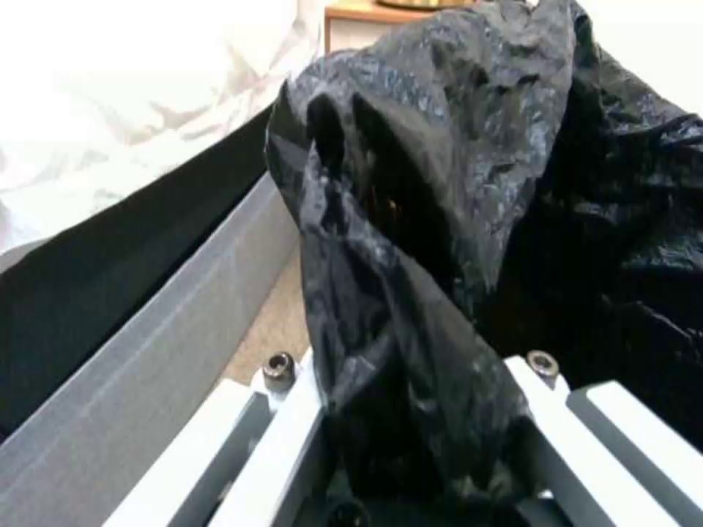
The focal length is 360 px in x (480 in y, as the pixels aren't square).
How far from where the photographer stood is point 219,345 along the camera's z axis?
0.65 meters

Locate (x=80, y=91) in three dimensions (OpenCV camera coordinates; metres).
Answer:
(-0.256, -0.122, 0.336)

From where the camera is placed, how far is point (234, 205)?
0.70m

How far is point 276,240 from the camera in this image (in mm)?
825

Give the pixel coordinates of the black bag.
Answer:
(410, 241)

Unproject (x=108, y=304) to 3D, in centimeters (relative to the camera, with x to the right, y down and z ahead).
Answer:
(-31.7, 4.0, 46.4)

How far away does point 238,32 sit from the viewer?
48.9cm

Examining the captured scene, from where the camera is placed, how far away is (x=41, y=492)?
389 millimetres

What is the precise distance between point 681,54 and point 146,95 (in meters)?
1.10

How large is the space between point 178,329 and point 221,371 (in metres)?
0.14

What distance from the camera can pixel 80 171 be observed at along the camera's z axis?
1.169 ft

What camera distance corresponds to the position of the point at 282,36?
537 millimetres

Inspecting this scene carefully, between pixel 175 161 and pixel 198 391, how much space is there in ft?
0.99

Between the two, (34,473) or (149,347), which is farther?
(149,347)

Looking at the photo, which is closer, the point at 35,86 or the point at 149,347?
the point at 35,86

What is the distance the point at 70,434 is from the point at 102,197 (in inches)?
8.23

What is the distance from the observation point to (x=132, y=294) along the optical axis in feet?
1.64

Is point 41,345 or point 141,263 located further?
point 141,263
